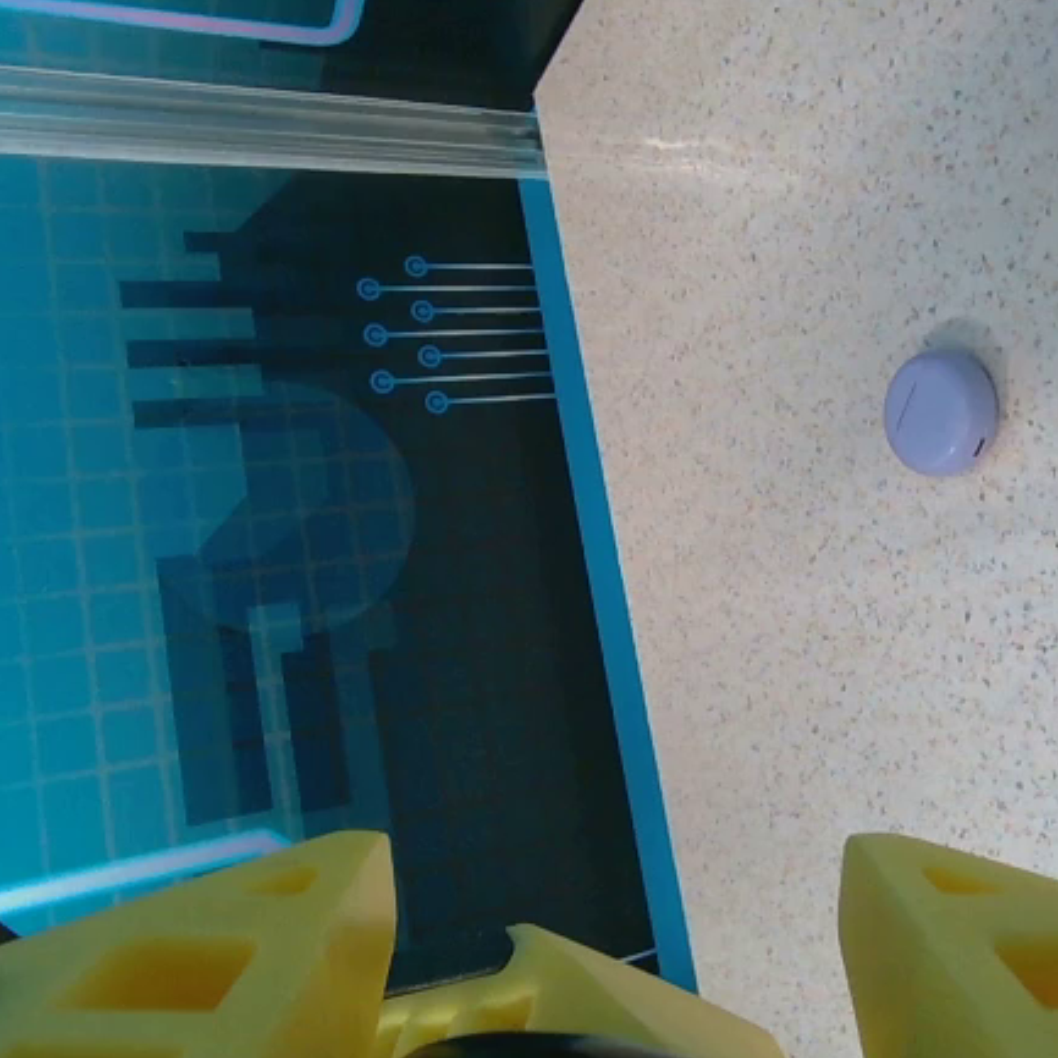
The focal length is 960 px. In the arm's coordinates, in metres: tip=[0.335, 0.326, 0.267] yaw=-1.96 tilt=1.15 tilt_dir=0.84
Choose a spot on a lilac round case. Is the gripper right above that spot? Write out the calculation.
Lilac round case: at (939, 409)
Going straight down, the gripper lands: right of the image
Gap right in the image ≈ -0.201 m
Gap up in the image ≈ 0.037 m
Image right, in the arm's axes = (cos(yaw), sin(yaw)) = (cos(-1.96), sin(-1.96)) = (-0.379, -0.925)
Image up, in the arm's axes = (-sin(yaw), cos(yaw)) = (0.925, -0.379)
Move = gap right × image right + gap up × image up = -0.201 × (-0.379, -0.925) + 0.037 × (0.925, -0.379) = (0.110, 0.172) m
Target = tip + move = (0.335, 0.326) + (0.110, 0.172) = (0.445, 0.498) m
Distance to move = √(0.110² + 0.172²) = 0.204 m
Lined up (within 0.02 m)? 0.204 ≥ 0.02, so no
